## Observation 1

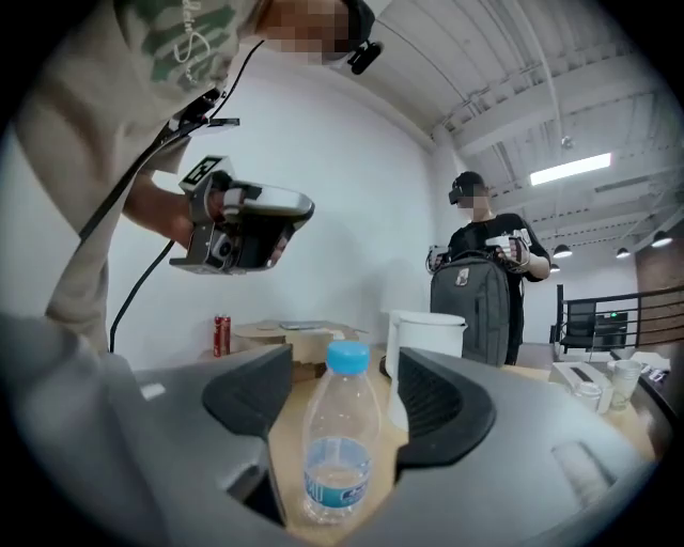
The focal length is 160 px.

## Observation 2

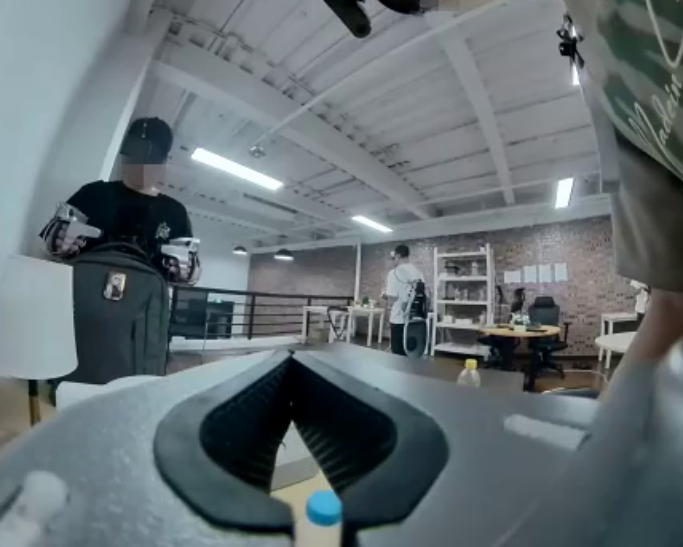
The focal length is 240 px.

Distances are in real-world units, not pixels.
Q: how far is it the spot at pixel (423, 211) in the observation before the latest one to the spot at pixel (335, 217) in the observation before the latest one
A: The distance is about 790 mm.
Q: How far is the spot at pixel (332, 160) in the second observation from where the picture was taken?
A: That's 2660 mm.
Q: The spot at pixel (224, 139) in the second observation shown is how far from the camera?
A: 2653 mm from the camera.
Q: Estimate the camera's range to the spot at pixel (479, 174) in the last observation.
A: I'd estimate 3592 mm.
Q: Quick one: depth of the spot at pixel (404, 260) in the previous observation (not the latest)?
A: Its depth is about 987 mm.
